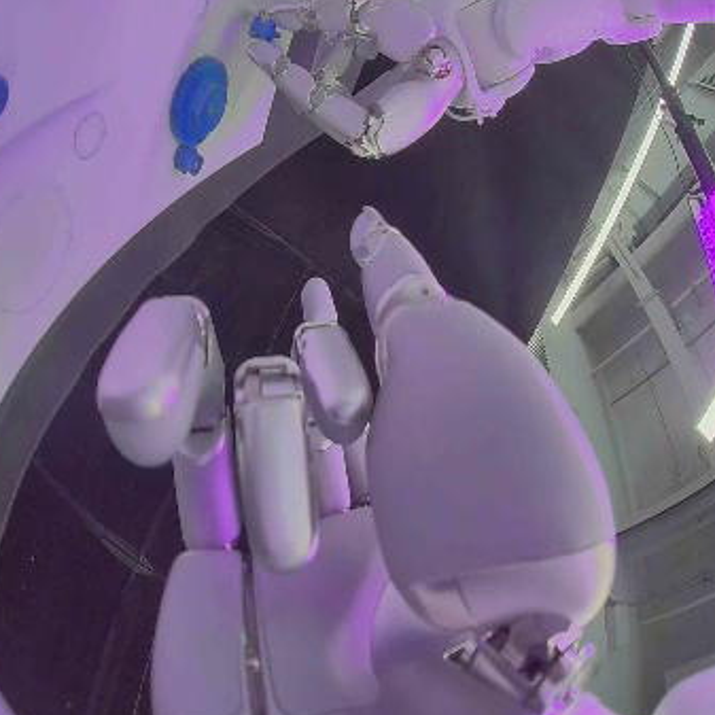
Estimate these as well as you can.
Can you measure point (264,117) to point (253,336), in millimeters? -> about 583mm
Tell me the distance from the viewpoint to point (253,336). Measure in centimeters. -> about 84.0cm
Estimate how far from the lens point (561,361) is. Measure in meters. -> about 1.903m
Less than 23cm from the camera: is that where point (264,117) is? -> no
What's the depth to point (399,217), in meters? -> about 0.906m
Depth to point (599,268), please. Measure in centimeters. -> about 223.4cm
